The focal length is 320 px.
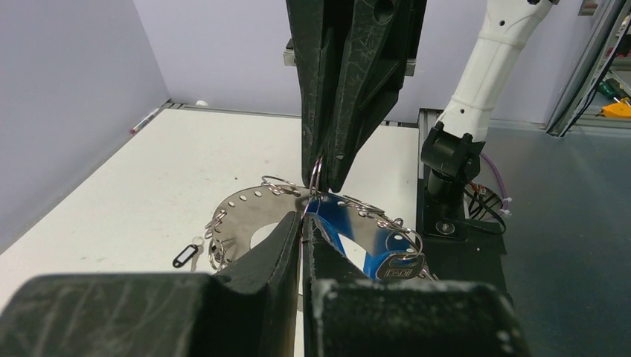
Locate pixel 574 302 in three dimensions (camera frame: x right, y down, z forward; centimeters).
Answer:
(36.1, 16.5, 43.9)

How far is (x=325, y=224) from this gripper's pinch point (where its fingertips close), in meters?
0.014

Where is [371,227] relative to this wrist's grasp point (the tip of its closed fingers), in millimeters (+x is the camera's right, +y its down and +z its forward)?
(33, 5, 7)

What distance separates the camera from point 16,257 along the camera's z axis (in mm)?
556

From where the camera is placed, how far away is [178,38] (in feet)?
2.800

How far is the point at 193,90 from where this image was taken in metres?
0.952

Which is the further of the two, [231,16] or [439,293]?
[231,16]

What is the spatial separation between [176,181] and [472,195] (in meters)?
0.588

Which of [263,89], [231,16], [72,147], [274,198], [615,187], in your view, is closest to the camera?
[274,198]

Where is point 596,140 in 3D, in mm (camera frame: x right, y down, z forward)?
(616, -91, 693)

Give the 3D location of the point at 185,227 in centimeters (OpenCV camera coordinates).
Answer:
(-23.2, 8.1, 58.3)

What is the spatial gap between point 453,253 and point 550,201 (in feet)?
0.765

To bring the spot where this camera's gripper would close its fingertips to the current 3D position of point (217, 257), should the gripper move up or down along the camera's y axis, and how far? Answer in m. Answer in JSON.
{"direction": "down", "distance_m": 0.030}

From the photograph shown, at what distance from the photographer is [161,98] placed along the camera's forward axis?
963mm

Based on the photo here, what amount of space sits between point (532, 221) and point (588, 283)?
12.0 centimetres

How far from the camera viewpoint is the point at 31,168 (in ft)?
2.084

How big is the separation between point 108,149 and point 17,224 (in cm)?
25.6

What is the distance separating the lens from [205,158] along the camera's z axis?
0.735 m

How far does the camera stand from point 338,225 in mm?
159

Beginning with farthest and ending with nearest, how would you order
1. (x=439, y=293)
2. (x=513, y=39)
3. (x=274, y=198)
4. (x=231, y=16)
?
(x=231, y=16) > (x=513, y=39) > (x=274, y=198) > (x=439, y=293)

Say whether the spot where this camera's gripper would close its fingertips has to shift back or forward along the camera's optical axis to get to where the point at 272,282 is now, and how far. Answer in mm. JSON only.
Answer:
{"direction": "back", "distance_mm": 79}

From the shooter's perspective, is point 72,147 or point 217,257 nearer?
point 217,257

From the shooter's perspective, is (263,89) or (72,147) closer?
(72,147)

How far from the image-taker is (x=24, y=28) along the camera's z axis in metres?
0.590

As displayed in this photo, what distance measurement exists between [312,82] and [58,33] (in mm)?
767

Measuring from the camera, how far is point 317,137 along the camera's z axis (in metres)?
0.148

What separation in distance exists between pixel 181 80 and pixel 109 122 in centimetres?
24.1
